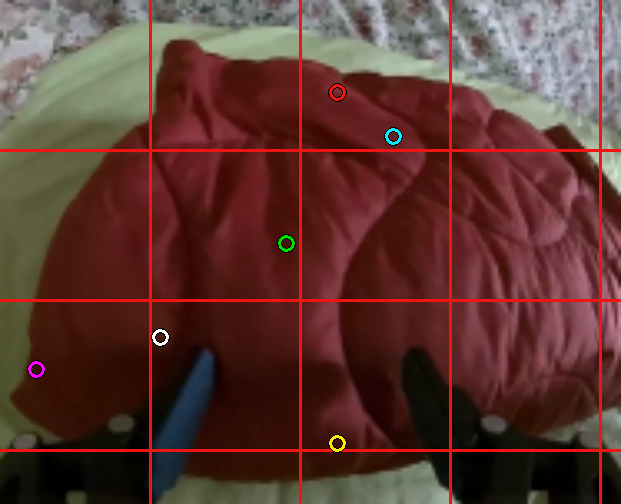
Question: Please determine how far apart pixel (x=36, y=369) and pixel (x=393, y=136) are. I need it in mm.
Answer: I get 233 millimeters.

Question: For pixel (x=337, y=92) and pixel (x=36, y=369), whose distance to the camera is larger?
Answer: Pixel (x=337, y=92) is the farther one.

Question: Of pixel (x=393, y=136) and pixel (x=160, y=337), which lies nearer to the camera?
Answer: Pixel (x=160, y=337), I think.

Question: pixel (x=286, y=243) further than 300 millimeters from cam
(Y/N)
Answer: N

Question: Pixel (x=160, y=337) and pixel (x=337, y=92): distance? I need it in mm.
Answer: Looks like 201 millimeters.

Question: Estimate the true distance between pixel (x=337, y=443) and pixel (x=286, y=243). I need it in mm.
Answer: Straight line: 84 millimeters.

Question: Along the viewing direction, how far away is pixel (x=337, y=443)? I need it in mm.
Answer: About 123 millimeters.

